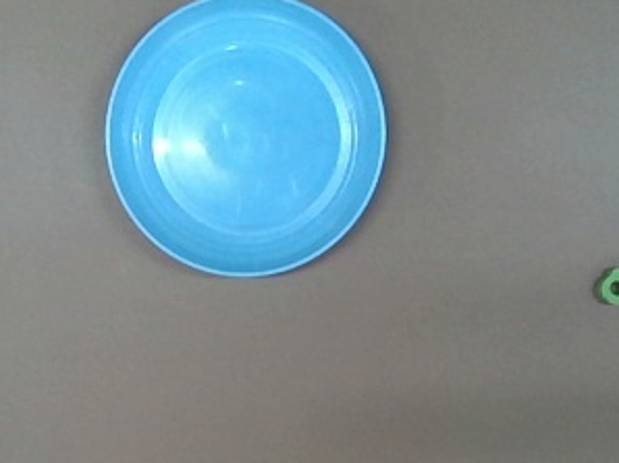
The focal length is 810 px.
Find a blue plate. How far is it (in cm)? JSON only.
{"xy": [246, 125], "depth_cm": 59.1}
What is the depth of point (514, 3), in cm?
57.4
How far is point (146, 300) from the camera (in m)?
0.617
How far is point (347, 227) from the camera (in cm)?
58.1
